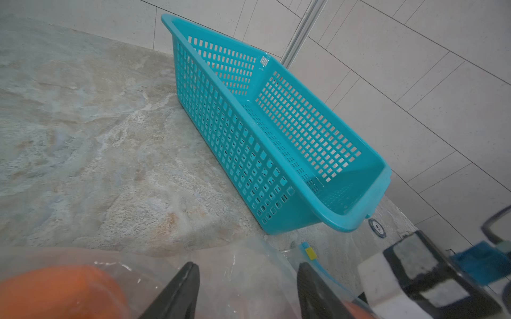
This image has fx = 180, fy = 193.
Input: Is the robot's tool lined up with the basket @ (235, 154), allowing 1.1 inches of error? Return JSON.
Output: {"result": true}
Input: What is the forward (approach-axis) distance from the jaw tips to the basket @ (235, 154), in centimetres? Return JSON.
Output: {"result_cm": 13.3}
